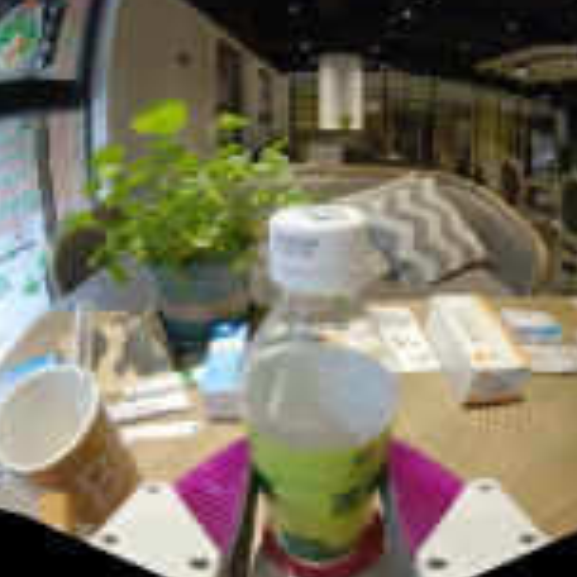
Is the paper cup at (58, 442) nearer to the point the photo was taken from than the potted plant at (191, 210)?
Yes.
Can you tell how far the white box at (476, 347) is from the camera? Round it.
30 centimetres.
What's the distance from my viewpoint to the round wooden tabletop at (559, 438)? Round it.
22 centimetres.
